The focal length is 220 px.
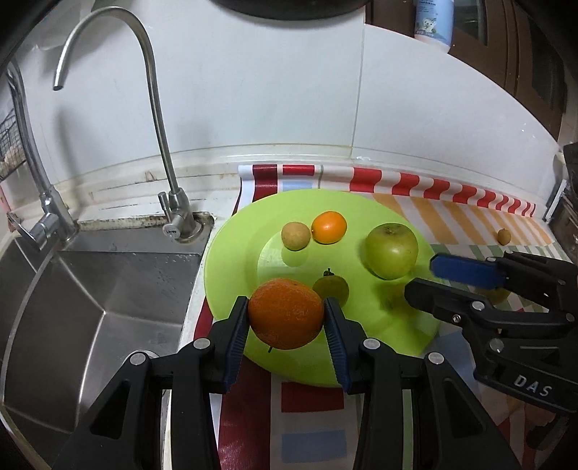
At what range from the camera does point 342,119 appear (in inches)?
10.22

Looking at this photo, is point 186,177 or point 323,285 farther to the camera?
point 186,177

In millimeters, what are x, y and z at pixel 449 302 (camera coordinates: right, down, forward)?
(88, 31, 94)

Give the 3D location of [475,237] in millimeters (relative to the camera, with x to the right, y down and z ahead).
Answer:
(288, -12, 248)

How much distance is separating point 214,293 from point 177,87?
10.57 inches

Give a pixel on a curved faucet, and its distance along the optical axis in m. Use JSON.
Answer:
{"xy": [159, 119], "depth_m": 0.164}

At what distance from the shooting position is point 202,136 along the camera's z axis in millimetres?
271

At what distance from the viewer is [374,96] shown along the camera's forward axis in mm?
231

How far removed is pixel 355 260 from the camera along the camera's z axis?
21.0cm

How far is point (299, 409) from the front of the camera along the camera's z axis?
0.117 meters

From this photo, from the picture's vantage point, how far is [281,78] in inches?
8.64

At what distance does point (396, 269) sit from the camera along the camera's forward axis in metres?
0.171

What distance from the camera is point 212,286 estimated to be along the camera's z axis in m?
0.168

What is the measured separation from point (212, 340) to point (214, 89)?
0.939 feet

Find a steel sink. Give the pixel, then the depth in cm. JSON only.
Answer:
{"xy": [108, 289], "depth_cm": 30.3}

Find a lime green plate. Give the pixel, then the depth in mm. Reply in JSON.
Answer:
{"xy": [231, 253], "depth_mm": 199}

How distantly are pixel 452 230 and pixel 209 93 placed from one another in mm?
386

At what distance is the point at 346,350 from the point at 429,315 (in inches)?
4.77

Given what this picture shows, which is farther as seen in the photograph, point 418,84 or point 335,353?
point 418,84

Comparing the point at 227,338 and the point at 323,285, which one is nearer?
the point at 227,338
